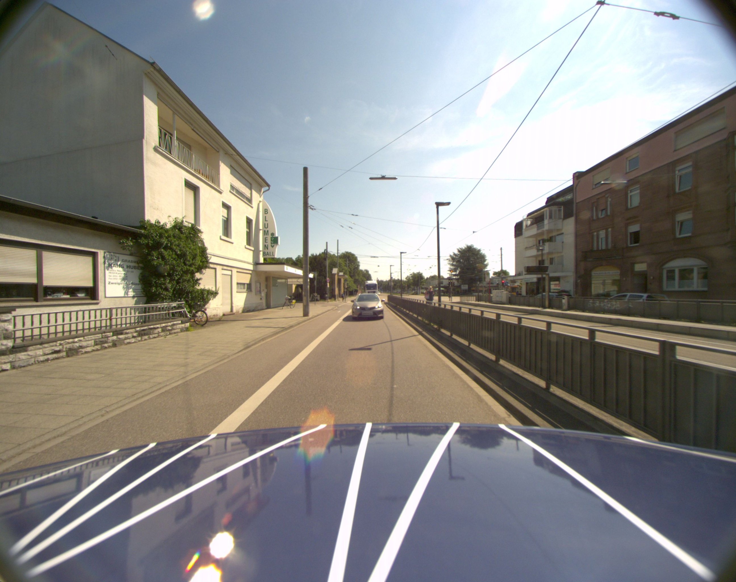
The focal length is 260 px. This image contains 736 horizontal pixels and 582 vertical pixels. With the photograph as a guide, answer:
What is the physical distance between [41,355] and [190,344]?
288cm

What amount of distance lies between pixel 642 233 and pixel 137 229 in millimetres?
34385

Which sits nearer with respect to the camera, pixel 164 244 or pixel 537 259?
pixel 164 244

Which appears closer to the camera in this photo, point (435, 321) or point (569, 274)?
point (435, 321)

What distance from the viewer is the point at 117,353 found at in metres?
6.69

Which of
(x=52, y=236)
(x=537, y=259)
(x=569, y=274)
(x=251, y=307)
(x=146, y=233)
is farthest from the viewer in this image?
(x=537, y=259)

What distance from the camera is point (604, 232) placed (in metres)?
26.0

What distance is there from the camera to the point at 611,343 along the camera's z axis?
28.1 ft

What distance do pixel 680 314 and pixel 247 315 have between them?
2245cm

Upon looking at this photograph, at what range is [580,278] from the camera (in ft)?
86.5

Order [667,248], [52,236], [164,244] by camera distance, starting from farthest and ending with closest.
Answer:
1. [667,248]
2. [164,244]
3. [52,236]

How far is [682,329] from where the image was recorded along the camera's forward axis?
31.0 ft

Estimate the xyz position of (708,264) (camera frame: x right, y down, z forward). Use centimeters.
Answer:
(2343, -203, 1786)

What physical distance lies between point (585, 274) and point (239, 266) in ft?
104

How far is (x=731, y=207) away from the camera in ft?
53.0

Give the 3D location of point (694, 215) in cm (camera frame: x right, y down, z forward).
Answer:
(2332, -560, 1852)

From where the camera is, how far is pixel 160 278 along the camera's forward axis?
9874 millimetres

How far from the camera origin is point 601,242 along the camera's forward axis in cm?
2644

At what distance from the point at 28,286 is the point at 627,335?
19.2m

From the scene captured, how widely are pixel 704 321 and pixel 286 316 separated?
786 inches

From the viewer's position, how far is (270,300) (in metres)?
21.9

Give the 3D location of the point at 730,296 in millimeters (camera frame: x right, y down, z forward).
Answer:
(23432, 192, 16793)

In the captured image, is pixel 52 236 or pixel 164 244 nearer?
pixel 52 236
